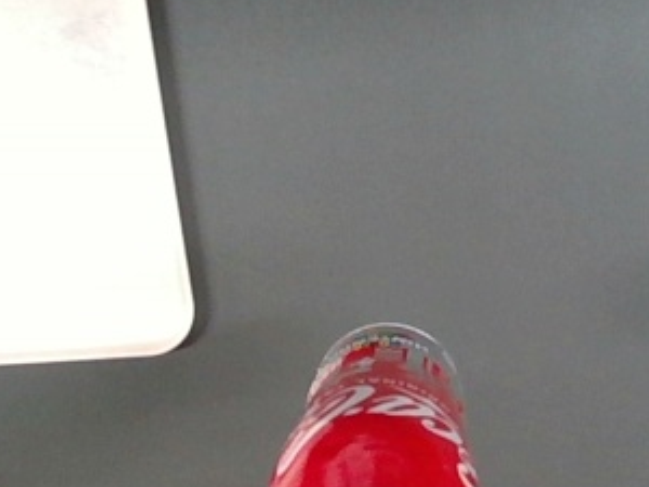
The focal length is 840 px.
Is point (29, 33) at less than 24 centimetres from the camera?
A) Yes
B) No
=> B
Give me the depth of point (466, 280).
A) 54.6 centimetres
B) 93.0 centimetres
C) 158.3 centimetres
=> A
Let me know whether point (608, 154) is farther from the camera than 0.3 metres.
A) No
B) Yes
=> B
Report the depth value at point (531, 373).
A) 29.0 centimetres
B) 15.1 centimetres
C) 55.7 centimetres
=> C
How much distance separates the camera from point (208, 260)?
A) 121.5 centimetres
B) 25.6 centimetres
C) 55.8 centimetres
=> C
